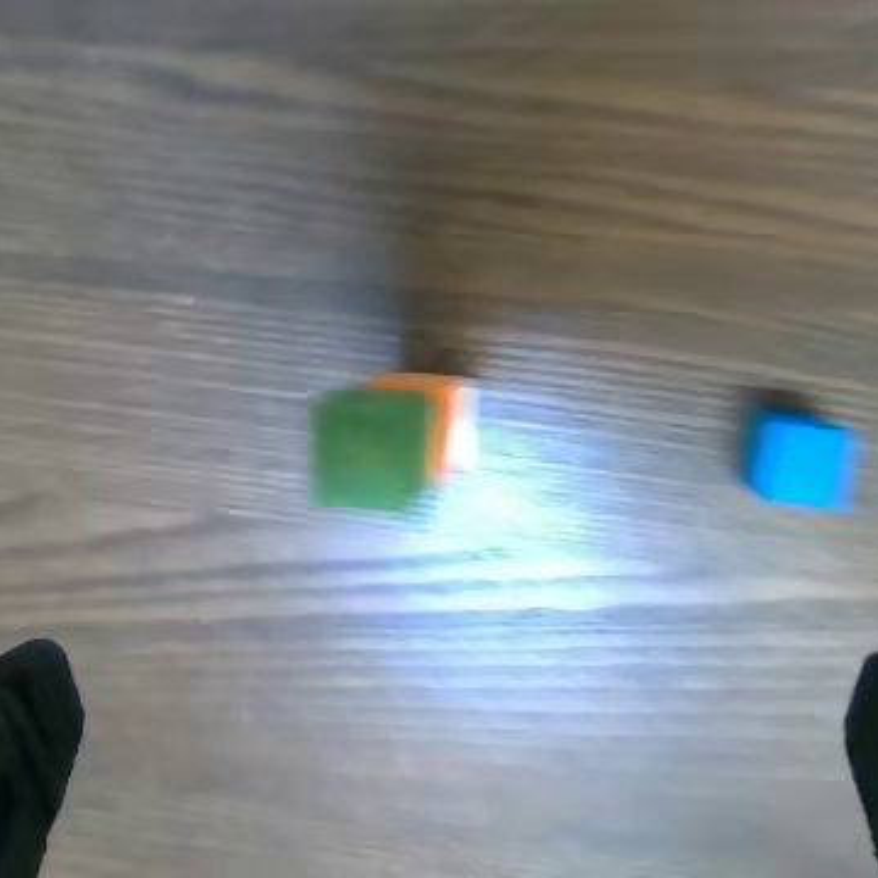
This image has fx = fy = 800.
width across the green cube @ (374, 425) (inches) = 1.0
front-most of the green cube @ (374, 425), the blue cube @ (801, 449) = green cube
